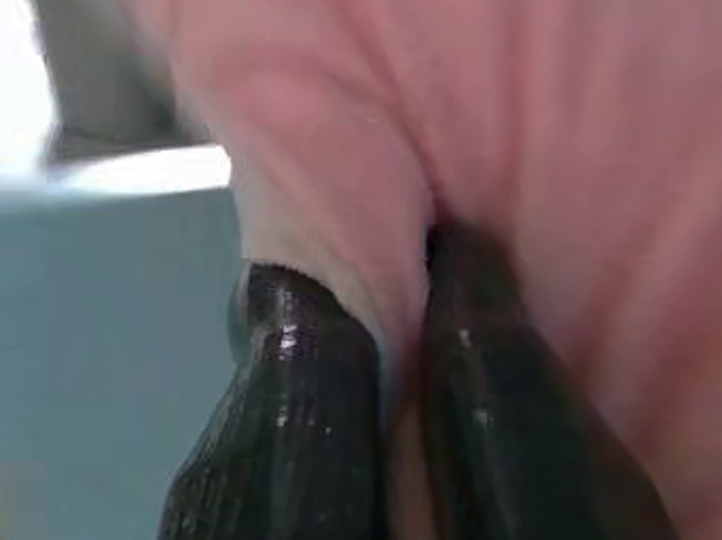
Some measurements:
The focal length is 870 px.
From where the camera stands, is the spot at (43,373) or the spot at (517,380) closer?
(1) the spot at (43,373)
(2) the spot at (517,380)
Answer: (2)
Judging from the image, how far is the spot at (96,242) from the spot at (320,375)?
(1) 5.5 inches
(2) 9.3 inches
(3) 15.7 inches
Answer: (2)
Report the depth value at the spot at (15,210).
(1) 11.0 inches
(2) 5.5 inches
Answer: (1)
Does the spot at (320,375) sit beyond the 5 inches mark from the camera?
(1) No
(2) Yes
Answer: (1)
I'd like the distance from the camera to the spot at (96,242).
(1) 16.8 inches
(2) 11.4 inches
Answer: (2)
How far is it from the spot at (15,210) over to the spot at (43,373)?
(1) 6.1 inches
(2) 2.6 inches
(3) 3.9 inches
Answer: (2)
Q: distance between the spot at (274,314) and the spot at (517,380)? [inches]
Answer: 0.9 inches
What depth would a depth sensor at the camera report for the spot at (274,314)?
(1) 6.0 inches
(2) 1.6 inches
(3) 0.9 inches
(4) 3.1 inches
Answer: (4)
